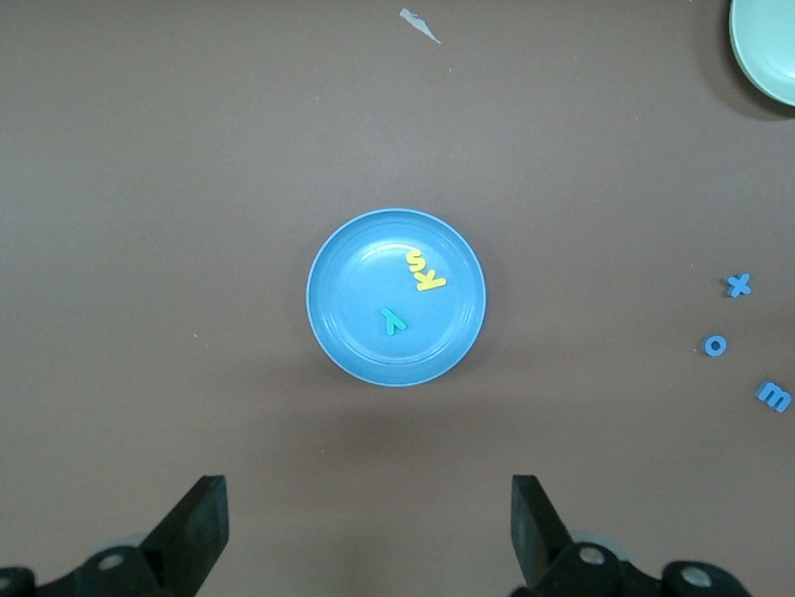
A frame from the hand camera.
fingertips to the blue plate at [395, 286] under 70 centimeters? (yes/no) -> yes
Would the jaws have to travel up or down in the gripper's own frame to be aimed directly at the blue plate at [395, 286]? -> up
